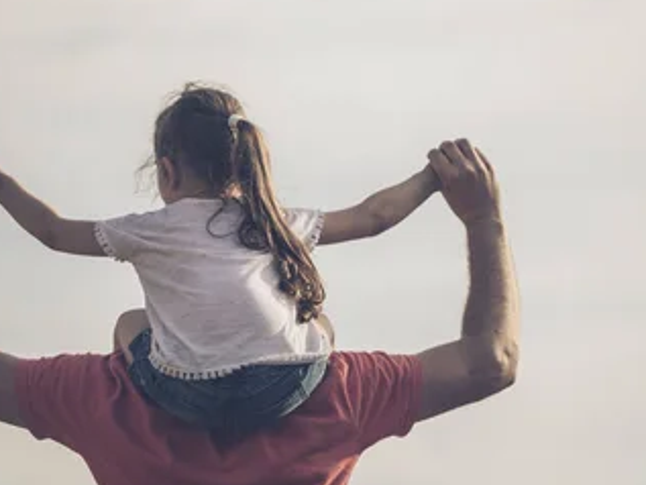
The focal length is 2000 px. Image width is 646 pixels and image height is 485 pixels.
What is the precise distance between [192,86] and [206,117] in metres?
0.13

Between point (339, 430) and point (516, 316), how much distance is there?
45 cm

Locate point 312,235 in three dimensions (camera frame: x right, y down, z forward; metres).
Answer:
(-0.02, -0.01, 4.04)

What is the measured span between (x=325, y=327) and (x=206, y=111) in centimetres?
49

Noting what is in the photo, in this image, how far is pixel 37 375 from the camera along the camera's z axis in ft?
12.7

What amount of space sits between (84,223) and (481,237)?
820mm

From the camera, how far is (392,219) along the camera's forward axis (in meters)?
4.12

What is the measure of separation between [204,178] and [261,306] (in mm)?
318

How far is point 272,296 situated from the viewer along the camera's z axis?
3871mm

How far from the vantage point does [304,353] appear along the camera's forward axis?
386cm

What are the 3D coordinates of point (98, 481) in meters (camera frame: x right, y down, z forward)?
(-0.44, 0.47, 3.93)

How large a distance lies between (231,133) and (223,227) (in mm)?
194

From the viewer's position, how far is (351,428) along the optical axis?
152 inches

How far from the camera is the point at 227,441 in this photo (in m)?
3.87

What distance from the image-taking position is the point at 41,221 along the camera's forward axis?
4.03m

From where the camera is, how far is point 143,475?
3.85 m

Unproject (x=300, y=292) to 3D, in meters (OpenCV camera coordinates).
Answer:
(-0.04, 0.10, 3.92)

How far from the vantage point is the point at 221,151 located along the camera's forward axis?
13.0 ft
